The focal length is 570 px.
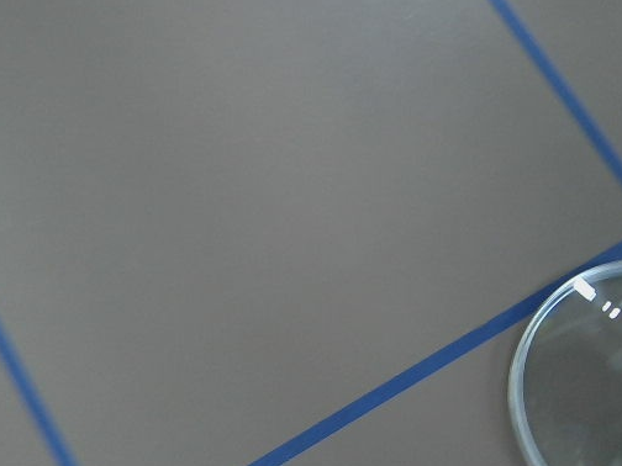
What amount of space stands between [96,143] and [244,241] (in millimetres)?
119

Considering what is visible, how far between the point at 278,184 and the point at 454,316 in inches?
5.54

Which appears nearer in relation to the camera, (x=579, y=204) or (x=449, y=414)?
(x=449, y=414)

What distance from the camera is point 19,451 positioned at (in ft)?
1.13

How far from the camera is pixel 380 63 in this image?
1.281 ft

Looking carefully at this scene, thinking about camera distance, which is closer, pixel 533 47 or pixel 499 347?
pixel 499 347

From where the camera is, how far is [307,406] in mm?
354

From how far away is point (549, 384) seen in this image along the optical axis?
1.181ft

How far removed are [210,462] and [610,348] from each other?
259 millimetres

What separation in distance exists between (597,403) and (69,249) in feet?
1.14

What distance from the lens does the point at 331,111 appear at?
38.4 centimetres

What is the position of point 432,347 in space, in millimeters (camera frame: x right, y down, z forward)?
(76, 72, 362)

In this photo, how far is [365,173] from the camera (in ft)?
1.24

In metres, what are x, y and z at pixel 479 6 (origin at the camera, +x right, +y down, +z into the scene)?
(0.114, -0.154, 0.399)

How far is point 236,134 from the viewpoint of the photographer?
380mm

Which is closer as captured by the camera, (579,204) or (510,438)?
(510,438)

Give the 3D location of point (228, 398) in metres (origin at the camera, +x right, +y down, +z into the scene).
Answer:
(-0.051, 0.104, 0.353)

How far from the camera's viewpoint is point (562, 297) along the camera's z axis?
368 mm

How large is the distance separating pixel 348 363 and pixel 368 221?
91 mm

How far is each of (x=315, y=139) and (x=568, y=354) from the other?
0.21 m

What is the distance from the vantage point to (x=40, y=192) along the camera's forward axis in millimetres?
369
